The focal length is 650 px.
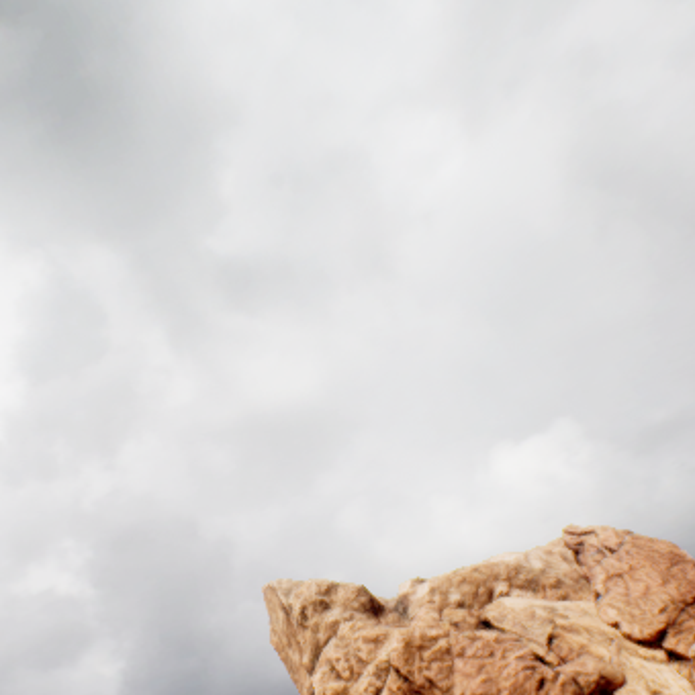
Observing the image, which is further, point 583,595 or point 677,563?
point 583,595

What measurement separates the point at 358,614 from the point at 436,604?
874 cm

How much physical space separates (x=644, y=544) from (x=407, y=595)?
25.1 meters

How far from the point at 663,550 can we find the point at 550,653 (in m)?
18.2

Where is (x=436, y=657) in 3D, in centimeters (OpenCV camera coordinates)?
(739, 2731, 5746)

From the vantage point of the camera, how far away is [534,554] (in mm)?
78724

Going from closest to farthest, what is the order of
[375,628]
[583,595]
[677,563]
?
[375,628]
[677,563]
[583,595]

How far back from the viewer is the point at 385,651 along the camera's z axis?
198 feet

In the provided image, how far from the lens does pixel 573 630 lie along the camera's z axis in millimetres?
64559

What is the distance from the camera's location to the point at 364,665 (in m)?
59.3

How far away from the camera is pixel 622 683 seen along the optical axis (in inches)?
2374

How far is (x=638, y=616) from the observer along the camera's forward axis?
64.4 m

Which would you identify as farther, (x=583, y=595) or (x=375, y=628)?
(x=583, y=595)

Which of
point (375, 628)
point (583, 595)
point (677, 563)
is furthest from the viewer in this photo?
point (583, 595)

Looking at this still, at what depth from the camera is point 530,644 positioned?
61106 millimetres

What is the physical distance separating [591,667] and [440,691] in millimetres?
14263

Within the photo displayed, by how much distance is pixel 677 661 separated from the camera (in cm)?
6212

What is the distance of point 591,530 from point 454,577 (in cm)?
1879

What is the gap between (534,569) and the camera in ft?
248

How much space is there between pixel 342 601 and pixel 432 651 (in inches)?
551

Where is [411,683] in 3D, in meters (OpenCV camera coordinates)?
(5.16, 28.98, 55.77)

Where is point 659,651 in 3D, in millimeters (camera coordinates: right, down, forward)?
(27699, 27848, 62528)
